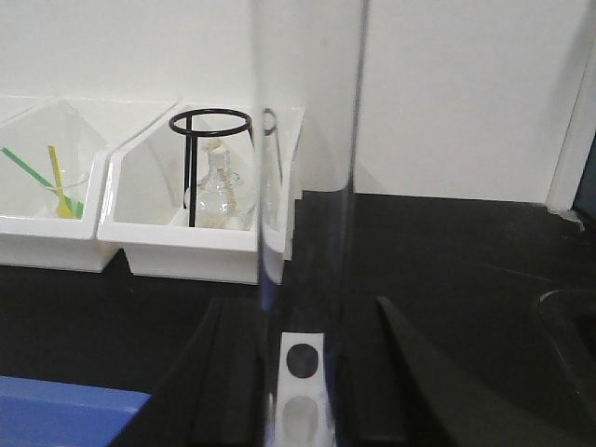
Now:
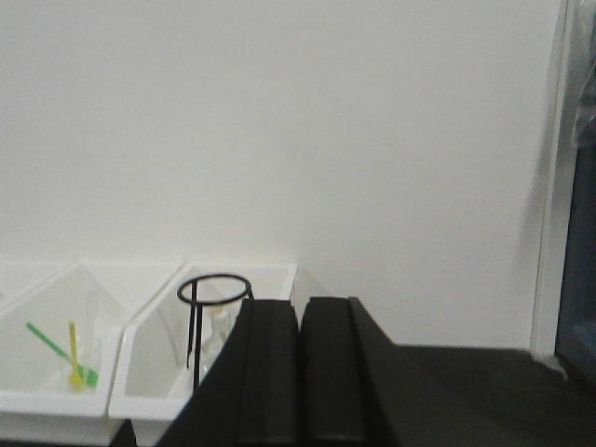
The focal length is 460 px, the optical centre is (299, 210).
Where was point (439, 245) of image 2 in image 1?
[464, 86]
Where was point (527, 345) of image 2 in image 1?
[544, 199]
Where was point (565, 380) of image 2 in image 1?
[582, 231]
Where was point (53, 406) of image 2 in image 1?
[37, 230]
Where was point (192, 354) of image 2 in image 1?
[188, 191]
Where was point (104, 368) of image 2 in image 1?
[91, 193]
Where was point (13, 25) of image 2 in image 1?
out of view
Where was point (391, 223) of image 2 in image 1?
[413, 59]
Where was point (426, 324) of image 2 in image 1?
[439, 176]
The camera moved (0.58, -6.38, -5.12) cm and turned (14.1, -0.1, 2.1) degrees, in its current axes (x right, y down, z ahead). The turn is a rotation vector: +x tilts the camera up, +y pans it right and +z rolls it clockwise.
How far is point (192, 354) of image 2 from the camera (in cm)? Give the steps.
In image 1: (188, 191)
Lens distortion: small
Without the rotation = (188, 191) rotated by (-14.1, 0.1, -2.1) degrees = (188, 310)
Disparity in y = 310 - 354 = -44 px
Pixels from centre = 310 - 210 = 100 px
Depth = (focal length * move down - pixels from centre * move ahead) / disparity = (460 * (-6.38) - 100 * (-5.12)) / (-44) = (-2934.8 - (-512)) / (-44) = -2422.8 / (-44) = 55.1 cm
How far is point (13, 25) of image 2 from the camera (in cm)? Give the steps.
In image 1: out of view, so can't triangulate
Estimated depth: about 62.0 cm
